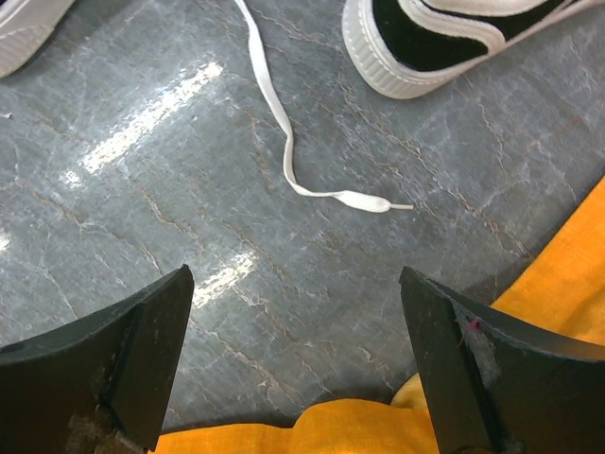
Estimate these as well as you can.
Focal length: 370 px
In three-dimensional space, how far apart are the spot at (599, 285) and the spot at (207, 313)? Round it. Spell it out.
ten inches
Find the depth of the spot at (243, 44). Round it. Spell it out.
nine inches
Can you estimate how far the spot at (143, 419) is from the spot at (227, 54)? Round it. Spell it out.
eight inches
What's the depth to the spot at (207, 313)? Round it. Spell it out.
ten inches
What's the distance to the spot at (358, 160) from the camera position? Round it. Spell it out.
ten inches
